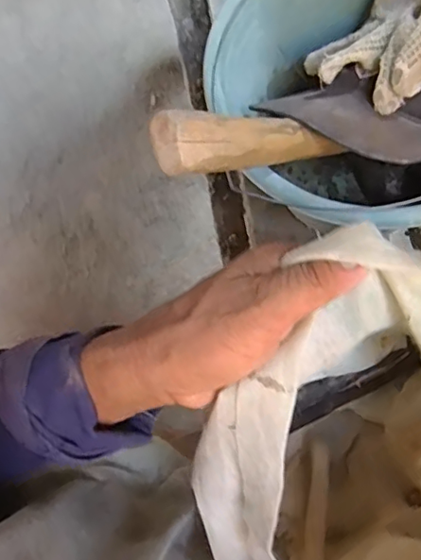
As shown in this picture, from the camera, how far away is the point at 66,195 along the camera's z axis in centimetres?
155.9

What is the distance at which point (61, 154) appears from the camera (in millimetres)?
1533

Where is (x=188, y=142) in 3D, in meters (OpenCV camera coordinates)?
(-0.011, -0.078, 0.322)

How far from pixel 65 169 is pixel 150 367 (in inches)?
53.25

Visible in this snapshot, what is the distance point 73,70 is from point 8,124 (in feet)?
0.742

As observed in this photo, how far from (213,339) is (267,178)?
170mm

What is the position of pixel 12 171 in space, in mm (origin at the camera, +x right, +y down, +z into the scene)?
(-511, -286, 1567)

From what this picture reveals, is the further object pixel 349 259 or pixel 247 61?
pixel 247 61

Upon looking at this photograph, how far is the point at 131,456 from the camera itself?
49.2 centimetres

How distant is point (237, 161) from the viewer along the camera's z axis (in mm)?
352

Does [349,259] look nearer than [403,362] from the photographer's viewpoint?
Yes

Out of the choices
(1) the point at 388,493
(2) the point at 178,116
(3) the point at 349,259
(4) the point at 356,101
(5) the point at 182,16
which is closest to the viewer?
(3) the point at 349,259

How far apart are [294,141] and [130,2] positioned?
59.59 inches

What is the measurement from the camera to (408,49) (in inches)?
15.39

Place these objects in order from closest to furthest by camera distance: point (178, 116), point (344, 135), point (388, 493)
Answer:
point (178, 116) < point (344, 135) < point (388, 493)

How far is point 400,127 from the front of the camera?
0.404 metres

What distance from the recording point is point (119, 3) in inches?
66.53

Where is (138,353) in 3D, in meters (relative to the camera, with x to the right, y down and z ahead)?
(-0.033, 0.036, 0.277)

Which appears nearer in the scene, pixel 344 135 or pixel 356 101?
pixel 344 135

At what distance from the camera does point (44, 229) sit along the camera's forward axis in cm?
158.9

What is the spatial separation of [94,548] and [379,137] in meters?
0.327

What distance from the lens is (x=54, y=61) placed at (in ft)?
4.921
